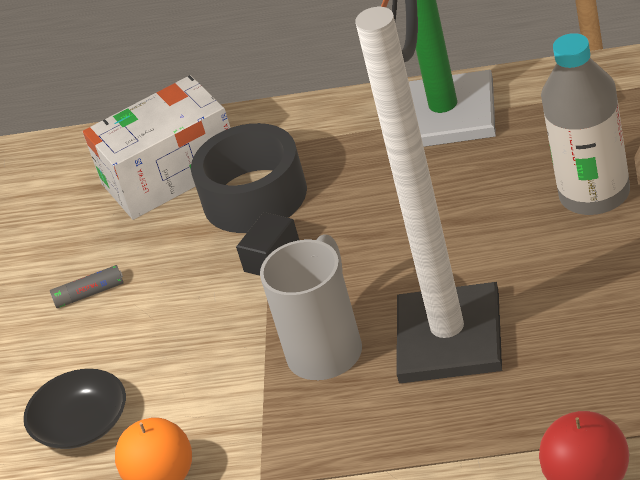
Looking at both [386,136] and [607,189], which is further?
[607,189]

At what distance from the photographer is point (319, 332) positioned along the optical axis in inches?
66.81

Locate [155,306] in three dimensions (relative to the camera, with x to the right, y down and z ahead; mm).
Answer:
(-147, 59, 1848)

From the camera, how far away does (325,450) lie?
167.3 centimetres

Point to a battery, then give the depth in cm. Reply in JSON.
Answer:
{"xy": [86, 286], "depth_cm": 186.4}

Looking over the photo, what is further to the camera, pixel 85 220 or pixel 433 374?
pixel 85 220

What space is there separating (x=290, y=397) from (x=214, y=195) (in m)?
0.237

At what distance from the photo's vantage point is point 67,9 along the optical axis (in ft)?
11.914

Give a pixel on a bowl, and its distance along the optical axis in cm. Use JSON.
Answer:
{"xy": [75, 408], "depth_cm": 176.7}

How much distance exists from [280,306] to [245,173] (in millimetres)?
300

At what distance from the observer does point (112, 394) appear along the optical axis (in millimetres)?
1761

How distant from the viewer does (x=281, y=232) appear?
183.3 centimetres

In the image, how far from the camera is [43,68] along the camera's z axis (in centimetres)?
351.3

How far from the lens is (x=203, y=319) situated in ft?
5.978

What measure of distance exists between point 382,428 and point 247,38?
1849 millimetres

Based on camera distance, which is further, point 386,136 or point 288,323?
point 288,323

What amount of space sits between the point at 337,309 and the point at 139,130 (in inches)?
13.33

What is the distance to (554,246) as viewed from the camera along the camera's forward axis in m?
1.794

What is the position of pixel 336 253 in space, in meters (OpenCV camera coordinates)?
(0.014, 0.011, 1.694)
